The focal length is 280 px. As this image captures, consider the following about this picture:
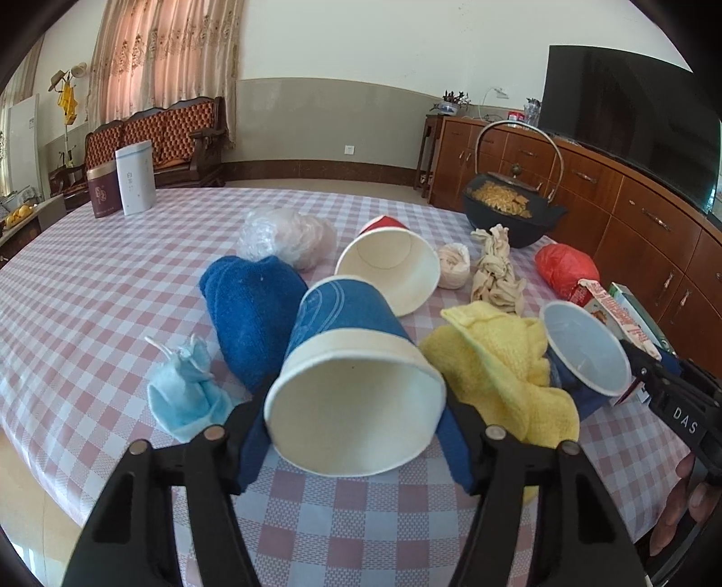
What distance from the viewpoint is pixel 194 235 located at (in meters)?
0.29

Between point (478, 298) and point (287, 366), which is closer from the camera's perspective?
point (287, 366)

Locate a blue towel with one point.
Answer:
(248, 312)

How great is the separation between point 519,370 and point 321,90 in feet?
8.38

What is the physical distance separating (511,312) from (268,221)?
0.21 metres

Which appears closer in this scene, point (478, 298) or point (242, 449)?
point (242, 449)

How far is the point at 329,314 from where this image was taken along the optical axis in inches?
4.16

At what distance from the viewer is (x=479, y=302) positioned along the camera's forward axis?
135 millimetres

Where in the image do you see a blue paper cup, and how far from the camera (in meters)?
(348, 343), 0.084 meters

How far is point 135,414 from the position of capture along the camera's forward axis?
113 mm

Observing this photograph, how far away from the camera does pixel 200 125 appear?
64.61 inches

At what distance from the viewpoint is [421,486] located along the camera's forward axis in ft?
0.35

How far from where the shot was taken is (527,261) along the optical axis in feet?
1.07

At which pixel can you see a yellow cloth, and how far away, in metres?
(501, 361), 0.105 metres

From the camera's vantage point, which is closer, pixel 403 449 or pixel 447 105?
pixel 403 449

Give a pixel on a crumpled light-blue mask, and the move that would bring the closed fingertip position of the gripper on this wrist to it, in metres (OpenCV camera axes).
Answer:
[185, 389], offset (-0.064, -0.004, -0.042)

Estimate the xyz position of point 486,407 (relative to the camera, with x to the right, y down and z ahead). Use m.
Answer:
(0.060, 0.045, 0.108)

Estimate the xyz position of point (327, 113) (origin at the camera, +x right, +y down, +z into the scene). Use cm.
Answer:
(-21.7, -168.0, 195.4)

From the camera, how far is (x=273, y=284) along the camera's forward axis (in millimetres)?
163

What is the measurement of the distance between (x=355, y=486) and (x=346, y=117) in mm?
2575

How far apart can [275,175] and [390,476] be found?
2590 millimetres

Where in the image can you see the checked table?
(113, 280)
